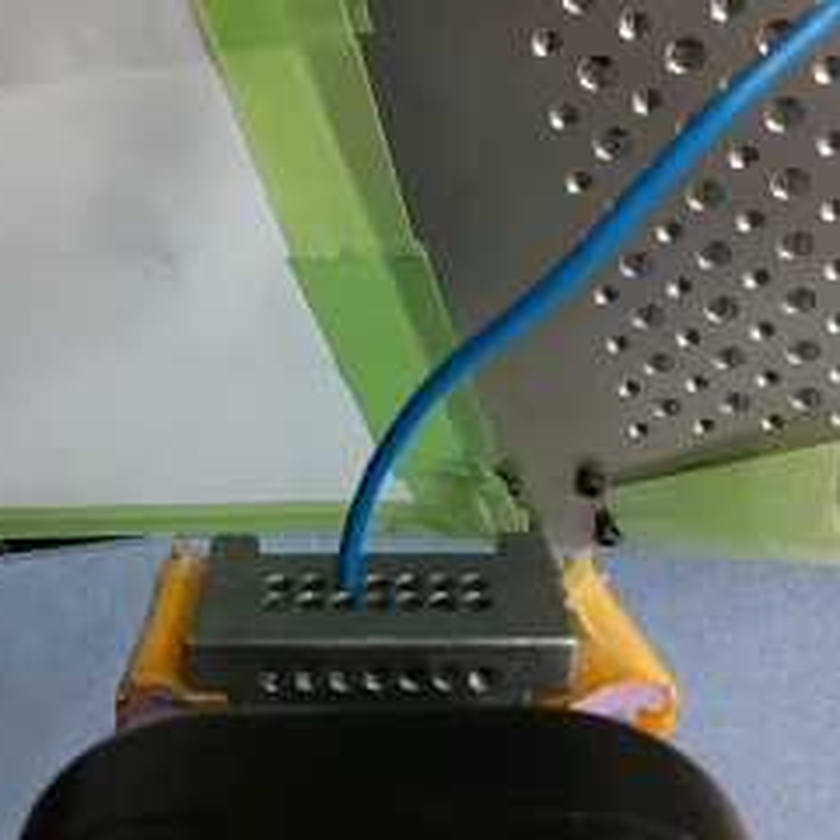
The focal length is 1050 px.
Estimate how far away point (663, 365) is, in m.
0.327
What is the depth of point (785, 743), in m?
0.511
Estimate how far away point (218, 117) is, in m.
0.289
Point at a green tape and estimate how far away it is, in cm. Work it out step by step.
Location: (757, 509)
Endpoints: (634, 542), (837, 506)
Apparent size = √((837 − 634)² + (542 − 506)²) = 206 px
Actual size ≈ 7.4 cm
Distance from the camera = focal length × actual size / apparent size = 1050 × 7.4 / 206 = 37.7 cm
